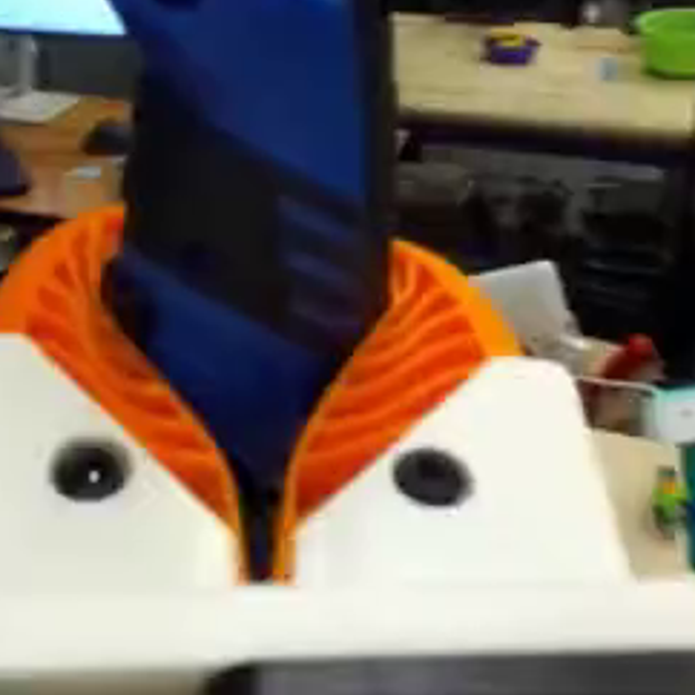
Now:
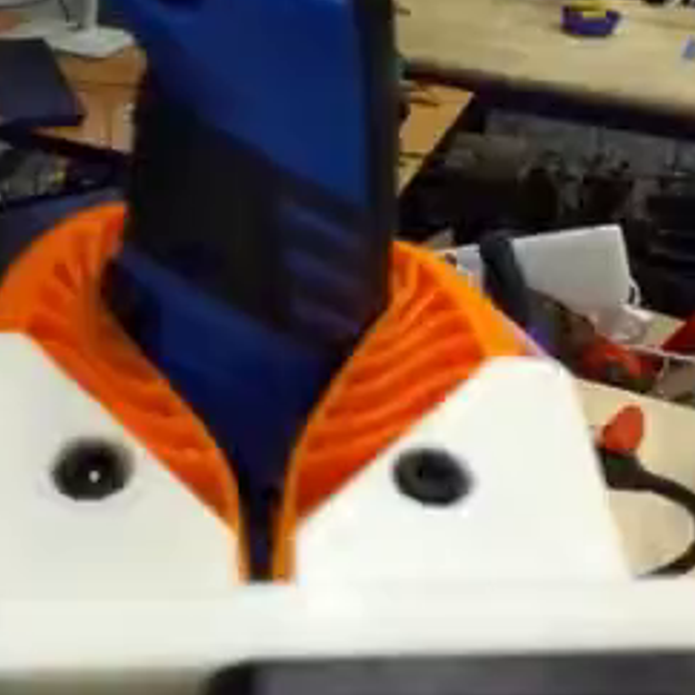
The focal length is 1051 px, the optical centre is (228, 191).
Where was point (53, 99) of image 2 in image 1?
out of view
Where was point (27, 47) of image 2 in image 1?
out of view
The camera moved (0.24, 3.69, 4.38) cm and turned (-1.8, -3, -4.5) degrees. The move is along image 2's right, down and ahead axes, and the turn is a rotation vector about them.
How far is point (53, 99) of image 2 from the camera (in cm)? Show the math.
Same point in image 1: out of view, so can't triangulate
Depth ~ 173.0 cm
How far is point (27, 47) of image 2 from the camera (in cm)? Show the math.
Same point in image 1: out of view, so can't triangulate
Depth ~ 200.6 cm
